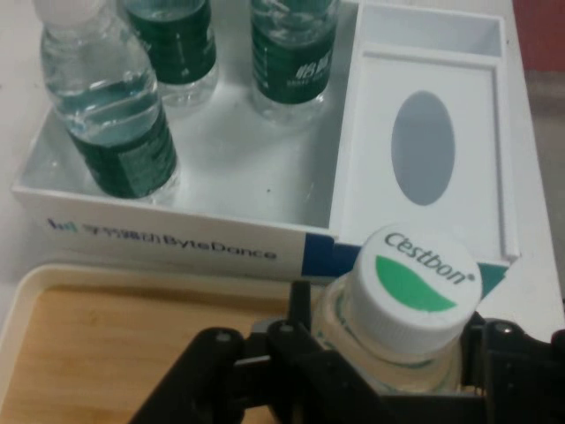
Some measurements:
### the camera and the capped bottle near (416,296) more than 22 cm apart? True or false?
False.

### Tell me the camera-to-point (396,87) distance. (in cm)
Roughly 36.9 cm from the viewpoint.

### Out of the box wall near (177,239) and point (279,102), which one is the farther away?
Point (279,102) lies farther out.

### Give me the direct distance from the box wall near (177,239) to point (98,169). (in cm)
That's roughly 6.7 cm.

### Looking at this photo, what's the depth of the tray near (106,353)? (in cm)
It's about 35.3 cm away.

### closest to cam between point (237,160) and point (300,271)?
Point (300,271).

